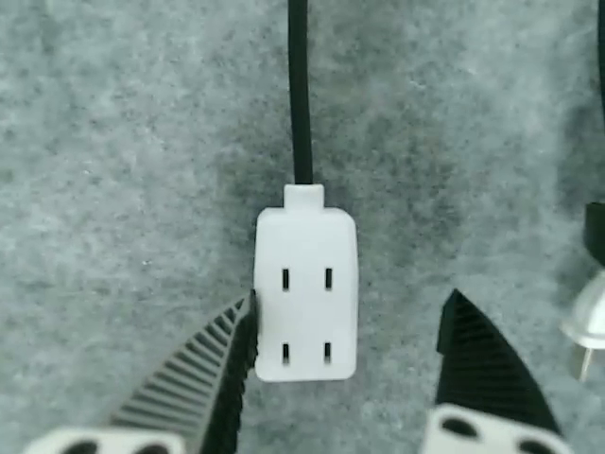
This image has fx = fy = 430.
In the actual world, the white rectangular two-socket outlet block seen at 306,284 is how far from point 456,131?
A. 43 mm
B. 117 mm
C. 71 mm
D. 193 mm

C

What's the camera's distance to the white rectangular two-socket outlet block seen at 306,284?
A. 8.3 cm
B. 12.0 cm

B

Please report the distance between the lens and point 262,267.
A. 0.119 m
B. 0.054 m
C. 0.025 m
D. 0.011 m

A

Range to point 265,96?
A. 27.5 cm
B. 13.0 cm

B

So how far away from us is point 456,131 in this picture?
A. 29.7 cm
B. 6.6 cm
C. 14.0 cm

C

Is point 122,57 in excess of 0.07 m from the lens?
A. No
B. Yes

B

